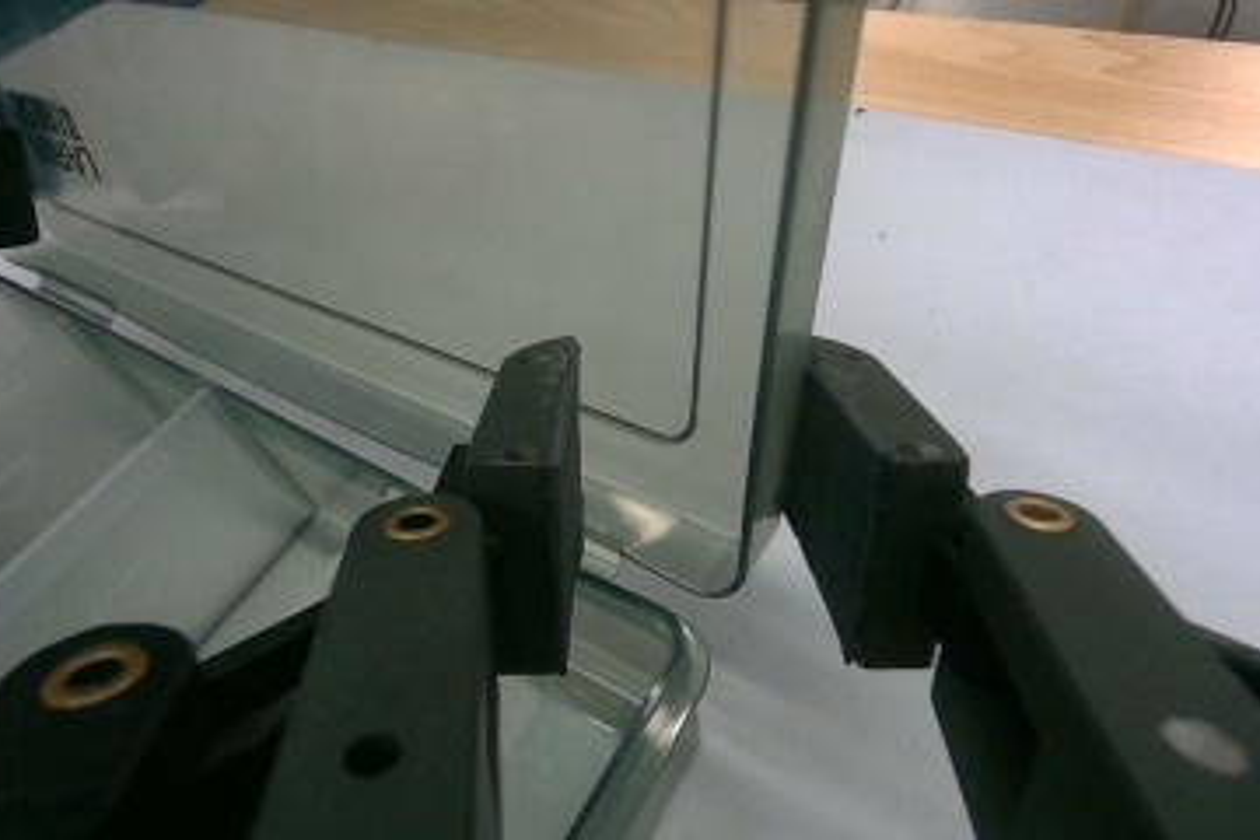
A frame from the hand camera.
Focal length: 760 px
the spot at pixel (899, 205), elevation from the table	0.0 cm.
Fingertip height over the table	3.8 cm.
